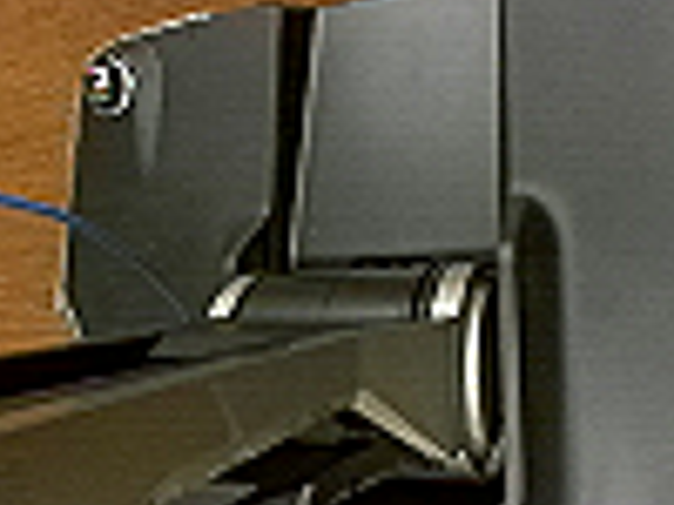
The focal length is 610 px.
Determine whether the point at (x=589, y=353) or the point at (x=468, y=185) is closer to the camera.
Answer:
the point at (x=589, y=353)
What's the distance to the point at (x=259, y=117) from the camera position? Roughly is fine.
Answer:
about 0.51 m
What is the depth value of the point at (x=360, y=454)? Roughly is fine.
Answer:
about 0.27 m
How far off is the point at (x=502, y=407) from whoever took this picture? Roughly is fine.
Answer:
about 0.35 m
